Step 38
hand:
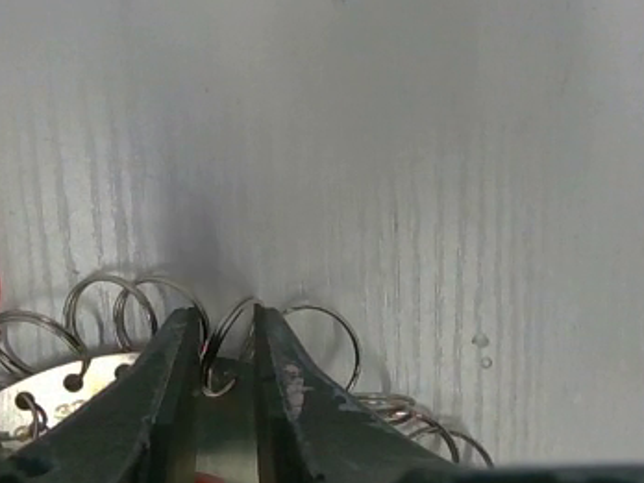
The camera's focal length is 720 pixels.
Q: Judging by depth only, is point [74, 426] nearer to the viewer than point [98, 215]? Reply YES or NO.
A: YES
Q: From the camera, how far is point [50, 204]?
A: 151 millimetres
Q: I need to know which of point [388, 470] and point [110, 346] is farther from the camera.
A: point [110, 346]
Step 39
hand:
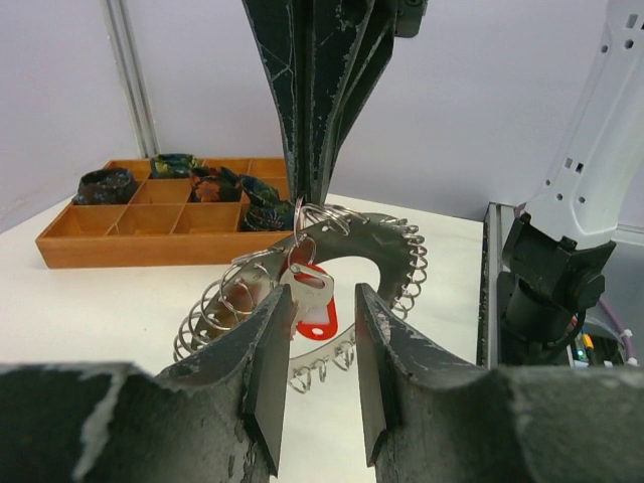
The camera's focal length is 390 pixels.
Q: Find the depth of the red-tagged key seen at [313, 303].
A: 178 millimetres
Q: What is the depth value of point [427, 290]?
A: 516 millimetres
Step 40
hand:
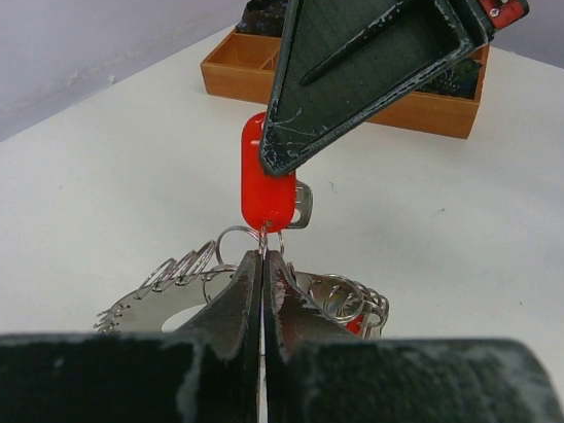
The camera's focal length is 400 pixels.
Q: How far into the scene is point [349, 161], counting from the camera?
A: 458 millimetres
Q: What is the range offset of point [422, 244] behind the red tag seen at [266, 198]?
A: 229 millimetres
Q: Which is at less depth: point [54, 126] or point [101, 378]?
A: point [101, 378]
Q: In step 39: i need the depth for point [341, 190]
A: 789 millimetres
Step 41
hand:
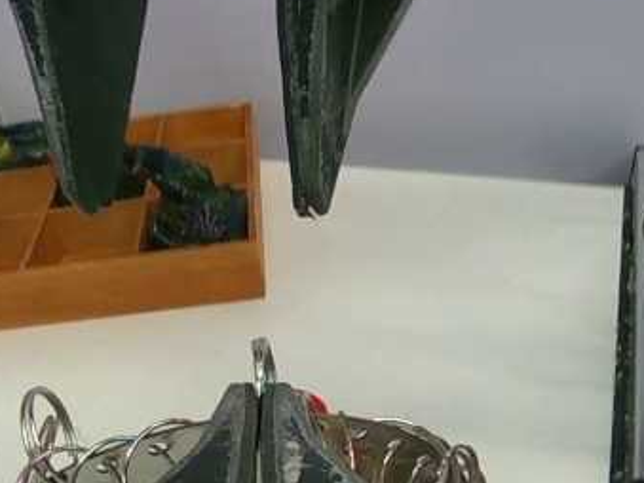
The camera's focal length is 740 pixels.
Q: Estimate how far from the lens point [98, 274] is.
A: 526 millimetres
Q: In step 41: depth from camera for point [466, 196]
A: 654 millimetres
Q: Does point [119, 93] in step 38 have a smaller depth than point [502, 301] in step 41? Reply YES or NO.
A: YES
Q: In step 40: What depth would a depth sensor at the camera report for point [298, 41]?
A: 135 millimetres
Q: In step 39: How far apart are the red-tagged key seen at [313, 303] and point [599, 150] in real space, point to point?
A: 270 millimetres
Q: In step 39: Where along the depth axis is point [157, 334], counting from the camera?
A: 443 millimetres
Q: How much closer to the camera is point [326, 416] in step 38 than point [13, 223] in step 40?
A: 345 millimetres
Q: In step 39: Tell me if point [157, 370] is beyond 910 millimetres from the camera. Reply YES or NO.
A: NO
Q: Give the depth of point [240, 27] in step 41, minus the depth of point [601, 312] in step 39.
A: 257 millimetres
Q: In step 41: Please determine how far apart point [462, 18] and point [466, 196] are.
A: 160 millimetres
